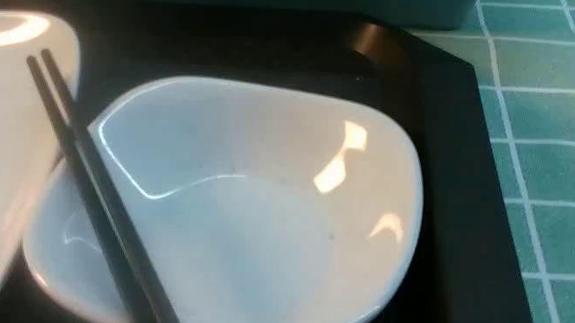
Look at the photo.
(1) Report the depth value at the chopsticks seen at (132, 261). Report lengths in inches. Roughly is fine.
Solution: Estimated at 10 inches.
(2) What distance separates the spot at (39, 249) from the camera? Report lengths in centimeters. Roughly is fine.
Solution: About 24 centimeters.
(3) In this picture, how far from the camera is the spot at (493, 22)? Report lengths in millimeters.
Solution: I'd say 426 millimeters.
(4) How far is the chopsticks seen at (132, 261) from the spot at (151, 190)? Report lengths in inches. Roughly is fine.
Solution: Roughly 2 inches.
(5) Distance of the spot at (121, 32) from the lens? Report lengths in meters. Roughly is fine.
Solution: Approximately 0.39 meters.
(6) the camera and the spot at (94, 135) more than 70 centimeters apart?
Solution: no
